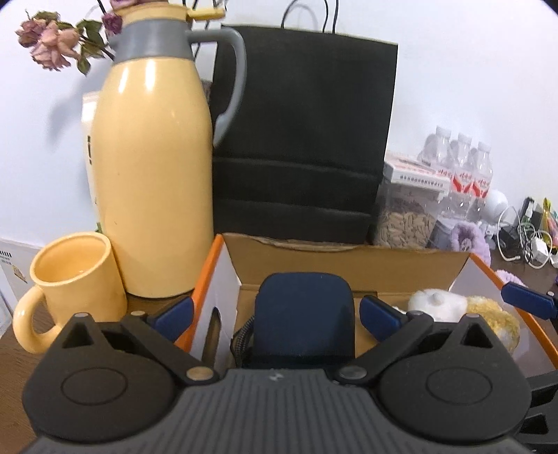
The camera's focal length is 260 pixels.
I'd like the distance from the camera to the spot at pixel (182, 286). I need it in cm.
27 cm.
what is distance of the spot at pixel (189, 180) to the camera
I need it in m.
0.24 m.
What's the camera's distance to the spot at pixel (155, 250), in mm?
241 mm.
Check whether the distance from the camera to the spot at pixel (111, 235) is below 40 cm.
Yes.
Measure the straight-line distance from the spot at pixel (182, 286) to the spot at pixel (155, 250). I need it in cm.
6 cm.
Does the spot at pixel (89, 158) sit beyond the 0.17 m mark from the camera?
Yes.
